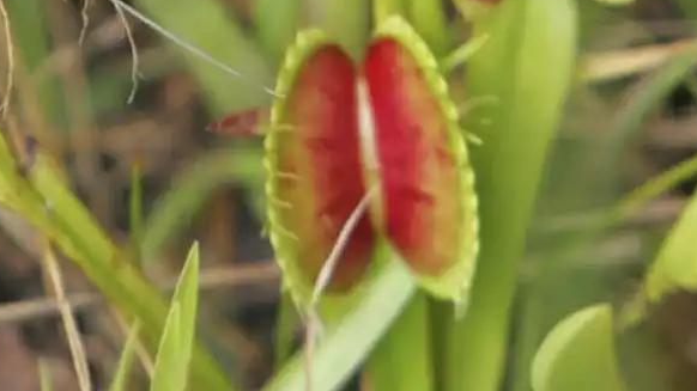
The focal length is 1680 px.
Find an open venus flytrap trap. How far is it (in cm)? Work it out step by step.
Pixel: (367, 167)
Opposite edges: (323, 32), (428, 293)
Span in pixels = √((428 − 323)² + (293 − 32)²) = 281 px
True span ≈ 2.3 cm
Depth = focal length × true span / span in pixels = 1680 × 2.3 / 281 = 13.8 cm
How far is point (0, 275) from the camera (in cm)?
17.0
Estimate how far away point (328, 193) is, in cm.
14.1
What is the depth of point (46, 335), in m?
0.165
